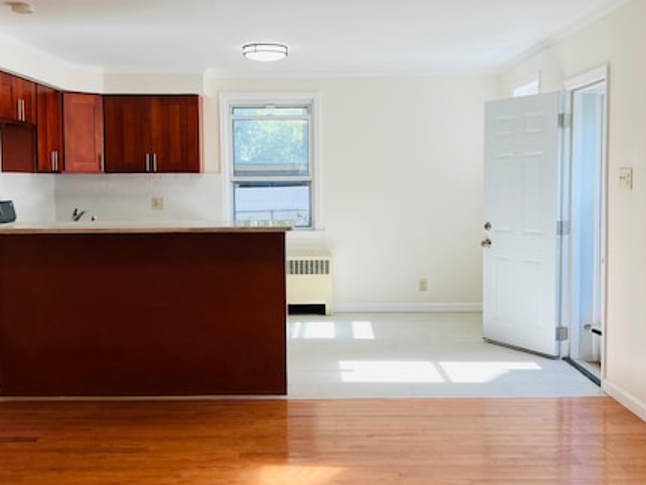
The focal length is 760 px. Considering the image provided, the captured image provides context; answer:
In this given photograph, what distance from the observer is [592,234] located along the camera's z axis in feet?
17.1

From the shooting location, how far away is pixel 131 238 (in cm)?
447

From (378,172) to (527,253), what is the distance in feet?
6.83

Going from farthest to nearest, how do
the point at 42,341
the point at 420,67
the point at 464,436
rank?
the point at 420,67 → the point at 42,341 → the point at 464,436

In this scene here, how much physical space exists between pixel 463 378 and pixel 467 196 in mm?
2734

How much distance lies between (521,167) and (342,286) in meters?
2.35

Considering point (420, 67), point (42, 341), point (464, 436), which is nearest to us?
point (464, 436)

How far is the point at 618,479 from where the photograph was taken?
329cm

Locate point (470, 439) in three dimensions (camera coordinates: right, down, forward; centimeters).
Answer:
(73, 98, 380)

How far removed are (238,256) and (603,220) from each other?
2197 millimetres

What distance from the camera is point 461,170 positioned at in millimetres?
7252

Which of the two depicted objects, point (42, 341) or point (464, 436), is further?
point (42, 341)

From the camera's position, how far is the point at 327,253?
23.2ft

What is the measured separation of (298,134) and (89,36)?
258 cm

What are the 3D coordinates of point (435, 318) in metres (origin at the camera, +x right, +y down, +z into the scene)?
(1.03, 0.70, 6.96)

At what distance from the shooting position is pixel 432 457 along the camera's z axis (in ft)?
11.7

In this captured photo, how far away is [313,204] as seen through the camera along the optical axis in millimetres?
7349

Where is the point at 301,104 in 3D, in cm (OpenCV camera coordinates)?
(-20, -133, 729)

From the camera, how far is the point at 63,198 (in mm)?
7071

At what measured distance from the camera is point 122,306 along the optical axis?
4525mm

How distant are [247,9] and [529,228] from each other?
8.45ft

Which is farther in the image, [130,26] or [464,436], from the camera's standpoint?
[130,26]

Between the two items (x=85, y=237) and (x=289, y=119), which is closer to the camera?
(x=85, y=237)
